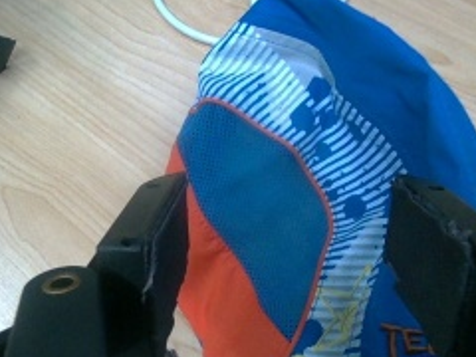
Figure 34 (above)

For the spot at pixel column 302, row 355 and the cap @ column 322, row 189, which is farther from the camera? The cap @ column 322, row 189 is deeper.
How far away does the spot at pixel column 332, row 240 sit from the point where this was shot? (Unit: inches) 7.0 inches from the camera.
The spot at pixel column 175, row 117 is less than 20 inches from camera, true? yes
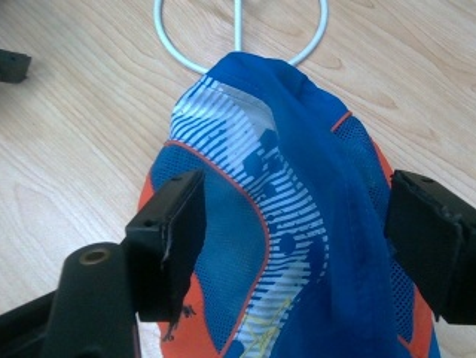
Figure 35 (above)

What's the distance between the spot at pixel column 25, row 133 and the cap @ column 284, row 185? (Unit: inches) roughly 7.4 inches
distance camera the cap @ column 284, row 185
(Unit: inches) 6.8 inches or so.
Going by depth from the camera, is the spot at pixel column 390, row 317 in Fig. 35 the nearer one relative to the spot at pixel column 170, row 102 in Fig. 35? yes
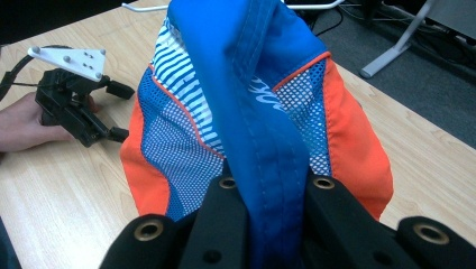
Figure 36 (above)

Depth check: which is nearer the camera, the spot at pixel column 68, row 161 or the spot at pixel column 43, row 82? The spot at pixel column 43, row 82 sits closer.
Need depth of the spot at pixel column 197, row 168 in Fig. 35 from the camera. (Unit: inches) The camera is 6.9 inches from the spot at pixel column 197, row 168 in Fig. 35.
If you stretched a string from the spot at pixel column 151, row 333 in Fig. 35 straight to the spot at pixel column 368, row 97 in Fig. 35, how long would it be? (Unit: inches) Straight line: 8.4 inches.
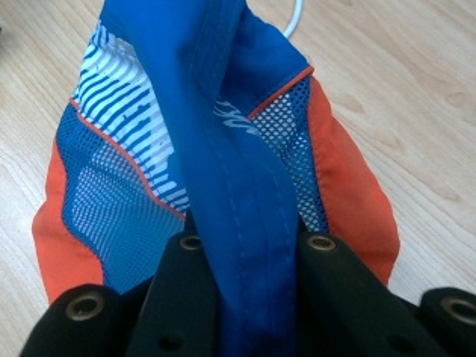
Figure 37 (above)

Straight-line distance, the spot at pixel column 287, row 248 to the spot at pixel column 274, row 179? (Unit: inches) About 0.6 inches, straight-line.
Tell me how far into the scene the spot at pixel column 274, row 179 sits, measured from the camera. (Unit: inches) Somewhere near 3.1 inches.
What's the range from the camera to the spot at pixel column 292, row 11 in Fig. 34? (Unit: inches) Looks like 7.4 inches.
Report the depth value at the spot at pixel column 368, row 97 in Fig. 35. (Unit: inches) 9.1 inches from the camera.
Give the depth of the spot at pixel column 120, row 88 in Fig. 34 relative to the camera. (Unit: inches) It's 10.3 inches away.
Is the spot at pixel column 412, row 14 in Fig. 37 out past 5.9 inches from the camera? yes
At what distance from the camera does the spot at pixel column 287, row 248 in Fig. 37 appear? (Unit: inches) Around 2.9 inches.
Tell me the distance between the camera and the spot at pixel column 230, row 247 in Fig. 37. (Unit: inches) 2.7 inches or so.
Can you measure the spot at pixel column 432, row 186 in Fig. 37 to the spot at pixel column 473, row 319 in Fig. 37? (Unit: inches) Close to 7.7 inches.
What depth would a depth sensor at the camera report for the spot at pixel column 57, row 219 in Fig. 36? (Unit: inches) The depth is 12.2 inches.
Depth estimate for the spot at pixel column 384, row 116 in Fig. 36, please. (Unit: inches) The camera is 17.5 inches from the spot at pixel column 384, row 116 in Fig. 36.
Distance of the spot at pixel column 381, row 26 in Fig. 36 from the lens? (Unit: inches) The spot at pixel column 381, row 26 in Fig. 36 sits about 68.2 inches away.
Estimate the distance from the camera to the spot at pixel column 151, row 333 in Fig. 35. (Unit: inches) Maybe 7.6 inches.
